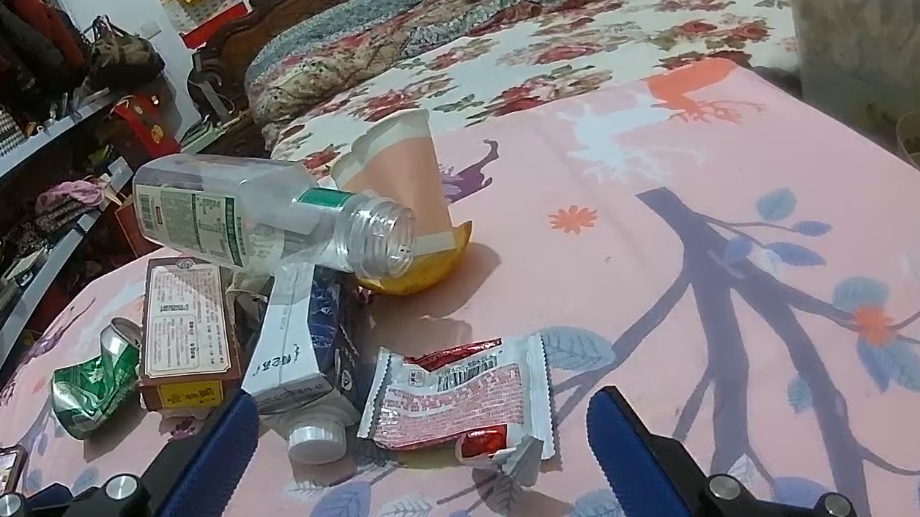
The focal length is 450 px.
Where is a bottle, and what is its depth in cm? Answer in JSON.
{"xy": [261, 216], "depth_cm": 22.4}
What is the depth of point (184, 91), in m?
2.001
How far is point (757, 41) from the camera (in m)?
0.590
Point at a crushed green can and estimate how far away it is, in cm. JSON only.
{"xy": [91, 391], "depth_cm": 29.1}
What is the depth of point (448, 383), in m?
0.216
